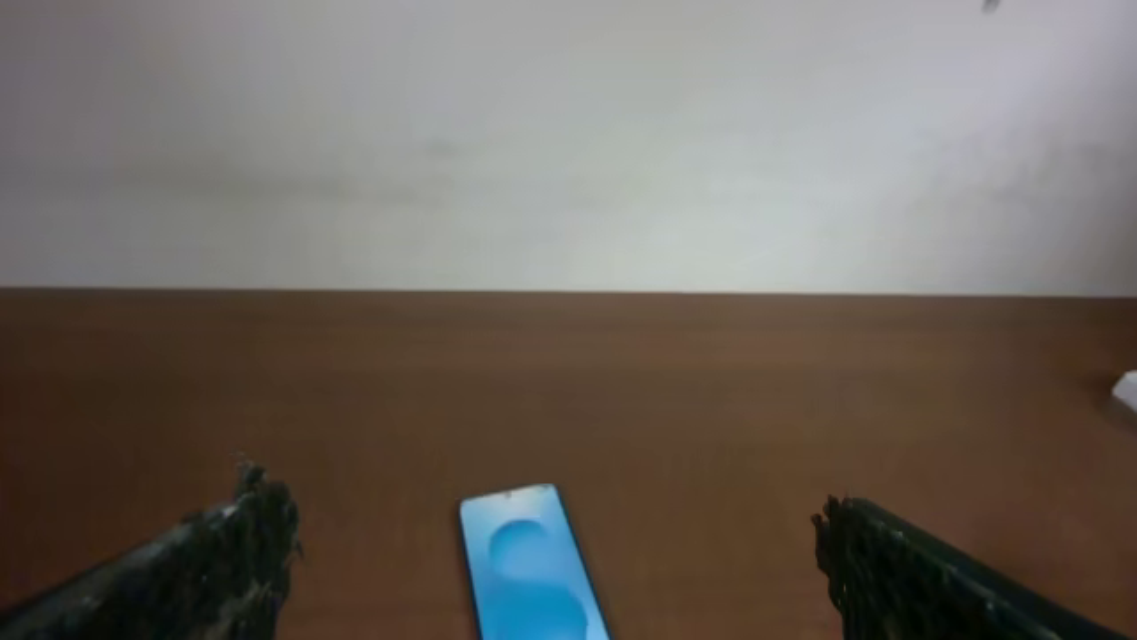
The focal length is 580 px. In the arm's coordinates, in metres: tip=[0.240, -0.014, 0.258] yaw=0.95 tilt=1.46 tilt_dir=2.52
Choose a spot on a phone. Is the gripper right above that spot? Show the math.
Phone: at (535, 598)
Spot straight below the gripper: below the picture
Error right in the picture: about -0.008 m
Error up in the picture: about 0.148 m
Picture right, in the arm's axes = (cos(yaw), sin(yaw)) = (cos(0.95), sin(0.95)) = (0.582, 0.813)
Picture up, in the arm's axes = (-sin(yaw), cos(yaw)) = (-0.813, 0.582)
Move = error right * picture right + error up * picture up = -0.008 * (0.582, 0.813) + 0.148 * (-0.813, 0.582) = (-0.125, 0.080) m
New position = tip + move = (0.240, -0.014) + (-0.125, 0.080) = (0.115, 0.066) m
Distance to move = sqrt((-0.125)^2 + 0.080^2) = 0.148 m
Lined up (within 0.02 m)? 0.148 >= 0.02, so no
